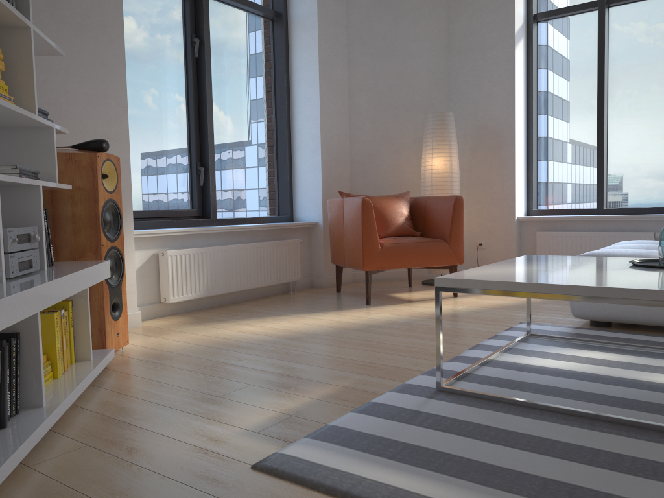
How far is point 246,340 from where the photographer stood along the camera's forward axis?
3166 mm

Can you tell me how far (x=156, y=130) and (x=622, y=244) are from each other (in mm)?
3403

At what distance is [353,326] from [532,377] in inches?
52.7

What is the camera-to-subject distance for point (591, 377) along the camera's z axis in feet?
7.58

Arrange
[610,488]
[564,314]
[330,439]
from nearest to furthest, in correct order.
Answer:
[610,488]
[330,439]
[564,314]

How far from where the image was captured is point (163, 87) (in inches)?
170

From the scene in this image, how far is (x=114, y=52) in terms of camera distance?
11.4ft

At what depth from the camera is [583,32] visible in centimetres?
526

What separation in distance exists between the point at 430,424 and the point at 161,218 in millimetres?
3021

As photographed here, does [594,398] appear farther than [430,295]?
No

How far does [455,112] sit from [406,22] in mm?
971

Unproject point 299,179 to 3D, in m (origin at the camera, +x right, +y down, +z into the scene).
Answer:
(-0.30, -0.63, 5.29)

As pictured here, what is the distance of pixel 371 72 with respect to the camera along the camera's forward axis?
17.9 ft

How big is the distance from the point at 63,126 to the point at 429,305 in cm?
264

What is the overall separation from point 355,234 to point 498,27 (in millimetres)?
2555

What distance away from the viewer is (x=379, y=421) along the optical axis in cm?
189

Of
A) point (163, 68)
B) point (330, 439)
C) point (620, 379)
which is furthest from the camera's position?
point (163, 68)

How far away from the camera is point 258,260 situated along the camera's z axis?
4.57 m

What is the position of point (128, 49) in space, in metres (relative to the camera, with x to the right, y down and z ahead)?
(-1.44, -1.41, 4.06)

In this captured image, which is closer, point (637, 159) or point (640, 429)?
point (640, 429)

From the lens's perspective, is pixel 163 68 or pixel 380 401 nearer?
pixel 380 401

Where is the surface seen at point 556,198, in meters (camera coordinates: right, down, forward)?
(2.15, -0.48, 5.51)

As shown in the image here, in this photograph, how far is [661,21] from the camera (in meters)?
4.89
